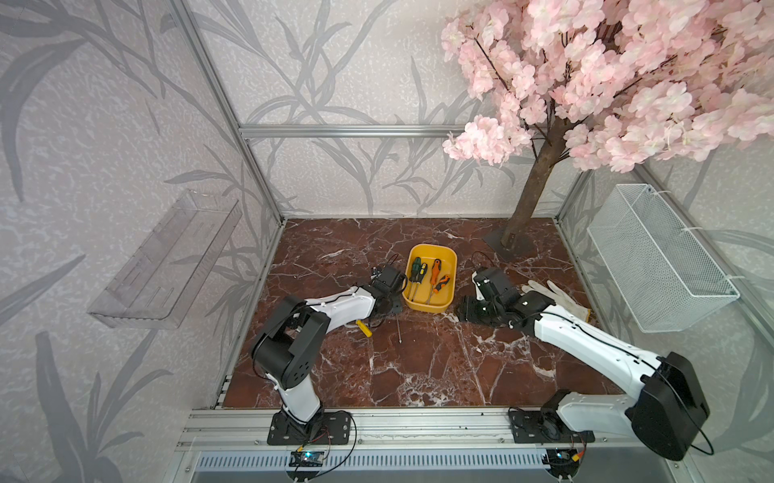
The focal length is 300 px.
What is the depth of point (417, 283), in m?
1.02
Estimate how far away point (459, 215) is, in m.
1.27
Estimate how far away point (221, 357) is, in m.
0.90
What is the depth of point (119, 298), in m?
0.58
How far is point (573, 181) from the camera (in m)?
1.14
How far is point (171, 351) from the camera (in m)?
0.72
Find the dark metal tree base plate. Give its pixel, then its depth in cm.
(527, 248), 112.6 cm
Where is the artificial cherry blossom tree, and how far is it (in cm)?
(623, 86), 56.5 cm
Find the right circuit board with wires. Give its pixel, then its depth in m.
(564, 462), 0.726 m
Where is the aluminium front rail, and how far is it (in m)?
(204, 427), 0.763 m
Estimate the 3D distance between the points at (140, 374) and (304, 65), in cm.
85.2
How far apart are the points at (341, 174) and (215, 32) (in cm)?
51.6
